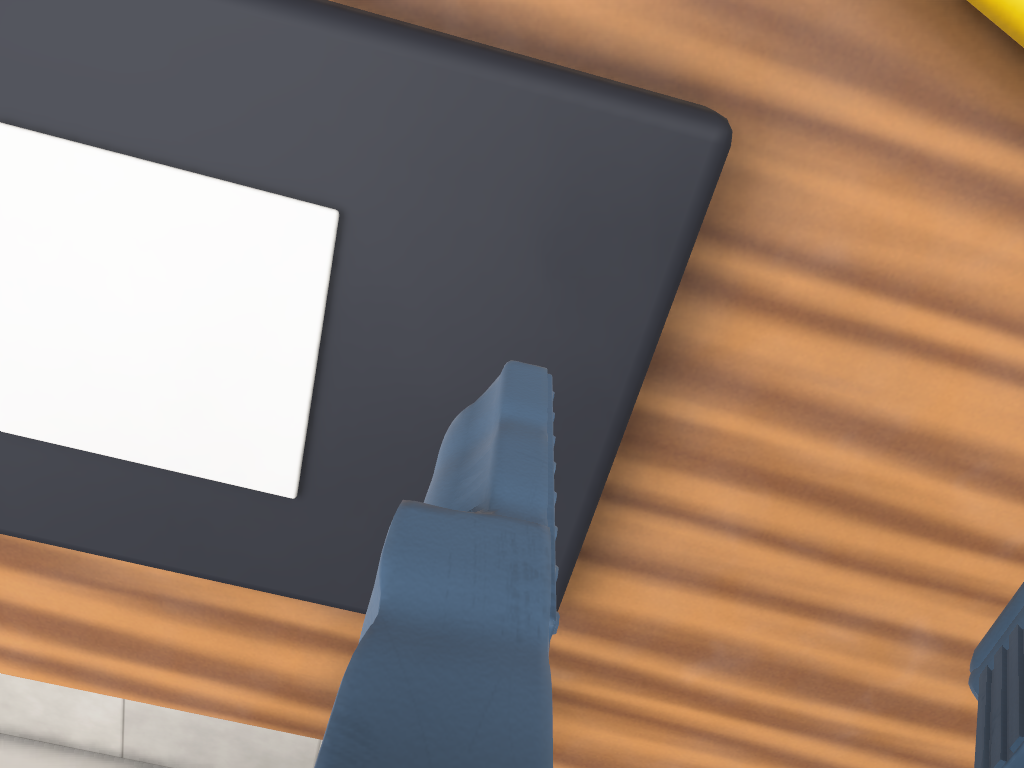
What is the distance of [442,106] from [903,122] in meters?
0.150

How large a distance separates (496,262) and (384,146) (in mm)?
48

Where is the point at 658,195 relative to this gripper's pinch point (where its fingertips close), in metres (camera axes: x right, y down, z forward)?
(0.039, -0.068, 0.071)

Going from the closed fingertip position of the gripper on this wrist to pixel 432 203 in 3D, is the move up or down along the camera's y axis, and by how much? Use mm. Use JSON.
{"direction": "up", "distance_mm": 66}

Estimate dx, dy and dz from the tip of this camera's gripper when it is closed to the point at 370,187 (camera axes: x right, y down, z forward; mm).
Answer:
(-48, -71, 73)

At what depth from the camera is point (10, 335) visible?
24.7 centimetres

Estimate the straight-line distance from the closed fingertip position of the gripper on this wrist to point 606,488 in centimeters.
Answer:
16.3

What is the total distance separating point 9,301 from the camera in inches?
9.52

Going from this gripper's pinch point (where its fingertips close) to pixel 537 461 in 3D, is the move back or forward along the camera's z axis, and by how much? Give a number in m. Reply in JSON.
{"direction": "back", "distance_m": 0.039}

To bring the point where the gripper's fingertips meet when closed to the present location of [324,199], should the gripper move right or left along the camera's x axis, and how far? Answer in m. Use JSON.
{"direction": "left", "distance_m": 0.062}

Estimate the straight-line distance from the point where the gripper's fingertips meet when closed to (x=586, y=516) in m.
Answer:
0.132

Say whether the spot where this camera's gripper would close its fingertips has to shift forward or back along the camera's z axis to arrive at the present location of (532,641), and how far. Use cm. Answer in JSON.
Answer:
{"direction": "back", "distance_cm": 7.3}

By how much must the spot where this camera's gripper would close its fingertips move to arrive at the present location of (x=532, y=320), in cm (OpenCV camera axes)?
(0.2, -3.2, 9.0)

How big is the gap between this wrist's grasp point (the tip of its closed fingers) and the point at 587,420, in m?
0.108

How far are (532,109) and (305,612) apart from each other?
9.79 inches

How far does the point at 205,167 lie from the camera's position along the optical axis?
22.3 cm

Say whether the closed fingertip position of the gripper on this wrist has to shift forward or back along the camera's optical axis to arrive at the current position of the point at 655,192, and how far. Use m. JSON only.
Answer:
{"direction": "forward", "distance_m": 0.071}

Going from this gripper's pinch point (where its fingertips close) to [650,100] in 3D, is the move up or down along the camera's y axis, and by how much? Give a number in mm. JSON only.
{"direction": "up", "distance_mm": 93}

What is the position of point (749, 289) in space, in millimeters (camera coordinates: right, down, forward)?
(86, -34, 267)

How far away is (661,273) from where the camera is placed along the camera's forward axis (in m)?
0.232
